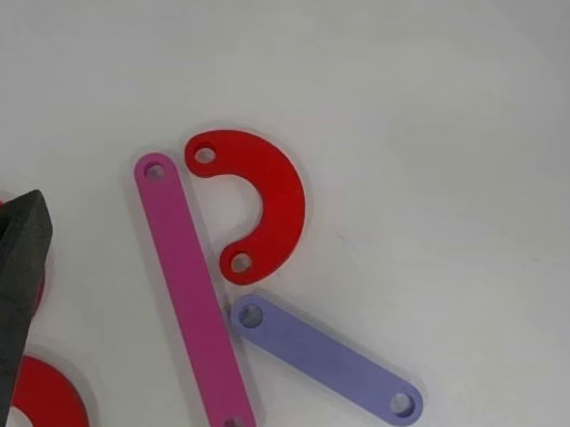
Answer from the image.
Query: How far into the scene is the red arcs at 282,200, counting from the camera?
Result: 30.0 cm.
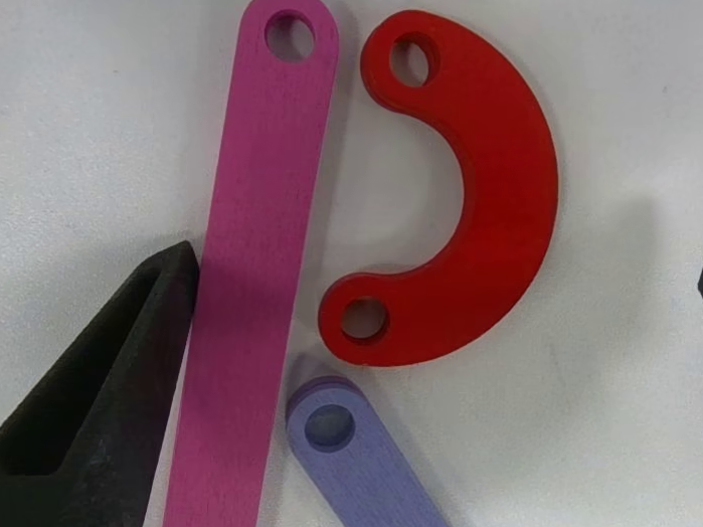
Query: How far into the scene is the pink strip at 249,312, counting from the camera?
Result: 12.7 cm.
